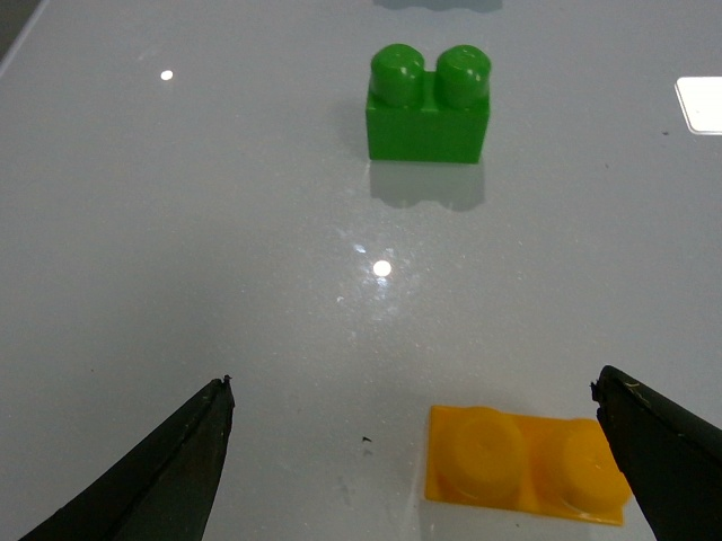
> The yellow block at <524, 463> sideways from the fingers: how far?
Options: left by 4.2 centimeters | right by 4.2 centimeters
right by 4.2 centimeters
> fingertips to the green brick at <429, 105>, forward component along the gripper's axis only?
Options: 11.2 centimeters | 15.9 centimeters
15.9 centimeters
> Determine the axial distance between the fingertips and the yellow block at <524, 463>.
1.5 centimeters
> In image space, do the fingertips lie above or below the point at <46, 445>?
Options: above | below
above
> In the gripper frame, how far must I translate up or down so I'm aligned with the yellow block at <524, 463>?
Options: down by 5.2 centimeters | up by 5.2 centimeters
down by 5.2 centimeters
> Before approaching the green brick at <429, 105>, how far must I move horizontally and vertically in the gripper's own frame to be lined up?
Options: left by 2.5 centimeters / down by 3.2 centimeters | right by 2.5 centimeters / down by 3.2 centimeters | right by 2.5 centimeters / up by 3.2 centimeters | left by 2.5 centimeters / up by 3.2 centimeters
right by 2.5 centimeters / up by 3.2 centimeters
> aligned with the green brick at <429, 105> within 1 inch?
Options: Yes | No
No
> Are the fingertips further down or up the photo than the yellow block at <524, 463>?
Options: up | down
up
